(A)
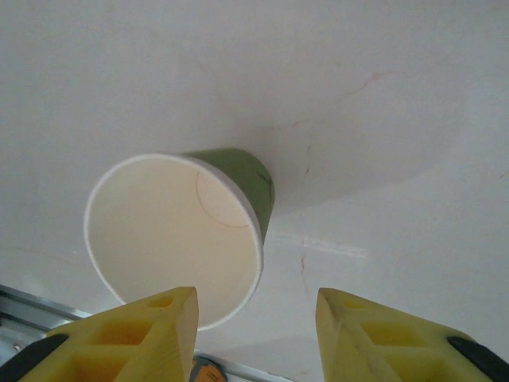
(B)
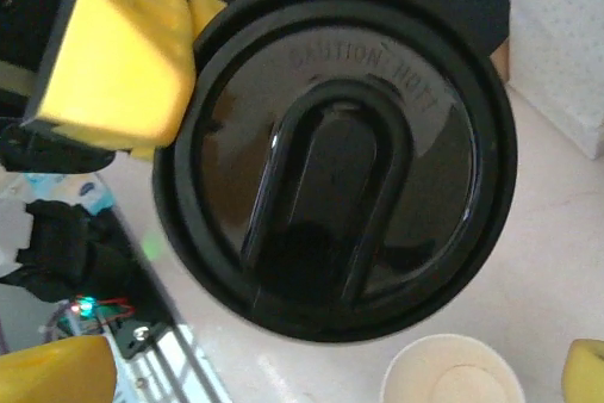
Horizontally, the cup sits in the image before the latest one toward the left.
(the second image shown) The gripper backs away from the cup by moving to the left.
